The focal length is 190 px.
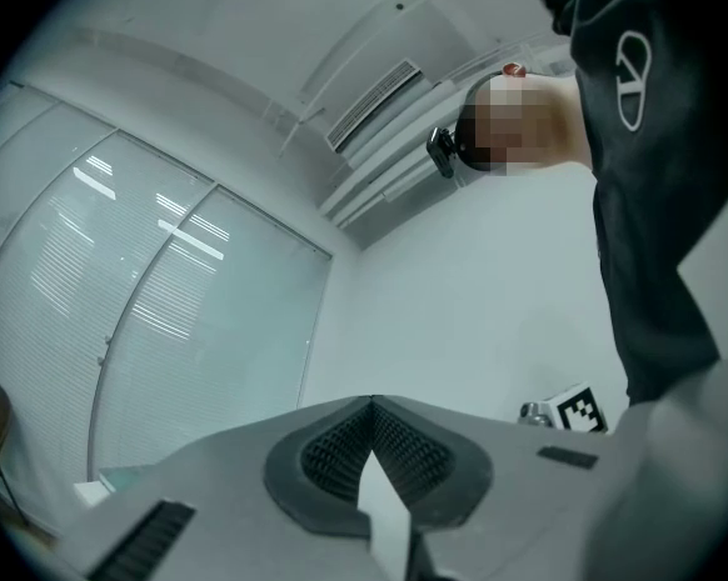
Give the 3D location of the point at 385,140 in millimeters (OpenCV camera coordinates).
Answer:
(165, -1166, 1251)

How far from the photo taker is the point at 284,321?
1.190 metres

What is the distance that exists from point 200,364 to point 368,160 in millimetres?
1769

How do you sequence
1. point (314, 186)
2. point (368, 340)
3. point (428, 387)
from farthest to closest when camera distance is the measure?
point (314, 186)
point (368, 340)
point (428, 387)

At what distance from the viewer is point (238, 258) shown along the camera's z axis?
1.115m

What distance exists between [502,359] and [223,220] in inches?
70.99

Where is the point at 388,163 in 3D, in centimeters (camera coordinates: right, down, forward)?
(19.1, -102.5, 135.5)

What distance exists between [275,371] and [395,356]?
2.402 feet

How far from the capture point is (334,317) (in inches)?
57.75

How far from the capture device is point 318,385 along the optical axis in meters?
1.159

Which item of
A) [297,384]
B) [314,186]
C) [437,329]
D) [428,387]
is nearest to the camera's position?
[428,387]

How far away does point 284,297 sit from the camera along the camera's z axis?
125.8 cm

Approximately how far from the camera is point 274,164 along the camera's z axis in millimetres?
1570

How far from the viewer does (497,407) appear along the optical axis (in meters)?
0.574

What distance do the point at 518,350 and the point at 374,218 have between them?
1.943 metres

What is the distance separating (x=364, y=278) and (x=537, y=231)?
4.274 feet

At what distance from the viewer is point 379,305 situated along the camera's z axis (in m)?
1.367

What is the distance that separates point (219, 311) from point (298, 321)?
0.511m

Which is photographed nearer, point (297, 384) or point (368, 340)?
point (297, 384)

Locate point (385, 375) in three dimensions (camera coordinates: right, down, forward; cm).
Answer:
(12.7, 49.6, 103.1)

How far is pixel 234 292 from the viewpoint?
102.7 cm

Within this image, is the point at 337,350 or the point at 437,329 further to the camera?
the point at 337,350

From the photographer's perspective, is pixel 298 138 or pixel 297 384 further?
pixel 298 138
